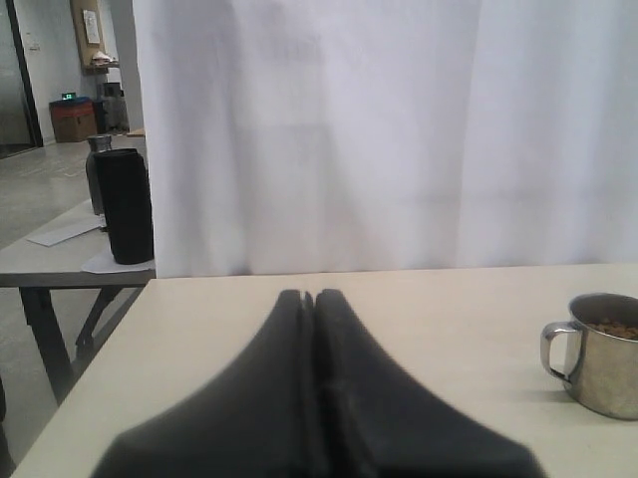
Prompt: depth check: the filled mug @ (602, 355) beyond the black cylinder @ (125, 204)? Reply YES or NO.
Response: NO

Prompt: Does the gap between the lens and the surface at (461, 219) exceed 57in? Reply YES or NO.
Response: NO

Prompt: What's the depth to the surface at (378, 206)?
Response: Close to 69.2cm.

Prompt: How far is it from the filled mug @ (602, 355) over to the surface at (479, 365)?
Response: ~12.1cm

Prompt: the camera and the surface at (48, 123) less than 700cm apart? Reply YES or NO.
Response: YES

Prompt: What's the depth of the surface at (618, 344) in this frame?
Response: 38.9cm, roughly.

